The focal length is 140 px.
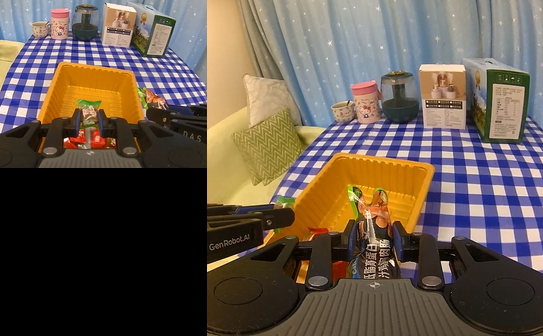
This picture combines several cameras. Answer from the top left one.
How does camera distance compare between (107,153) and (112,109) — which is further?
(112,109)

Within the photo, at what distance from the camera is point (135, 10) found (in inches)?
21.33

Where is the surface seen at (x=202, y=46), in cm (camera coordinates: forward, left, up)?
(88.9, -84.2, 29.8)

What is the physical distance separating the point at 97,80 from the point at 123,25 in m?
0.322

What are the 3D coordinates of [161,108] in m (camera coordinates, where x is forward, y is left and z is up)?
(0.180, -0.083, -0.035)

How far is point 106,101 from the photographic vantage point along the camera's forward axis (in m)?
0.381

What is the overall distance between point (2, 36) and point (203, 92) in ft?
4.991

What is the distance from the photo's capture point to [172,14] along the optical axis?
0.753 meters

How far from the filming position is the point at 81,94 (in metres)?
0.380

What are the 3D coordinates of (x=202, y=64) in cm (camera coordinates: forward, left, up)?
(96.7, -89.5, 15.8)

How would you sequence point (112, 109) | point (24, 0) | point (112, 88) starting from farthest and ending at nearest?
point (24, 0) → point (112, 88) → point (112, 109)

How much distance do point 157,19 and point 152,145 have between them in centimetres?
54.3

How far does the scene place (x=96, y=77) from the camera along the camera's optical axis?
385mm

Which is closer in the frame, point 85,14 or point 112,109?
point 112,109

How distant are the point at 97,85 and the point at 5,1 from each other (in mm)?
1064

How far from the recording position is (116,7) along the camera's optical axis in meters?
0.526

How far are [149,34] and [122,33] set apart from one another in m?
0.129

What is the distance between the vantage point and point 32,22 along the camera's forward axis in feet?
2.772

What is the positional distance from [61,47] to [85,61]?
0.466 feet

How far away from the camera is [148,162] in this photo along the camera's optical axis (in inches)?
2.04

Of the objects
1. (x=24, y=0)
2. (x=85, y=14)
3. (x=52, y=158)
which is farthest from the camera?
(x=24, y=0)

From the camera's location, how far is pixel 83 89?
39.5cm

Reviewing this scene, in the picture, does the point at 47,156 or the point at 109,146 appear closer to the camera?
the point at 47,156
